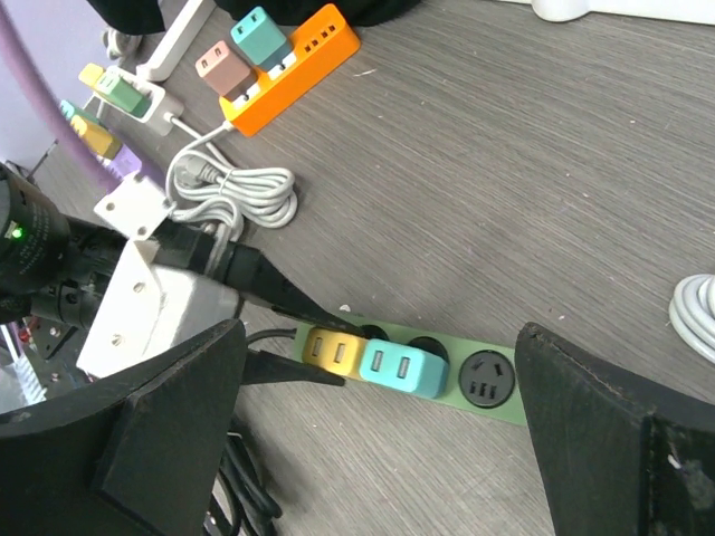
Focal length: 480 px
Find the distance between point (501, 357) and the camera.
Somewhere near 0.30 meters.

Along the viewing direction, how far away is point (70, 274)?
It's roughly 0.25 meters from the lens.

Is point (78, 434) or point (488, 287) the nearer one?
Point (78, 434) is closer.

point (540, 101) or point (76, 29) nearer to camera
Going with point (540, 101).

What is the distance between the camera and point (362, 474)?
Around 0.35 meters.

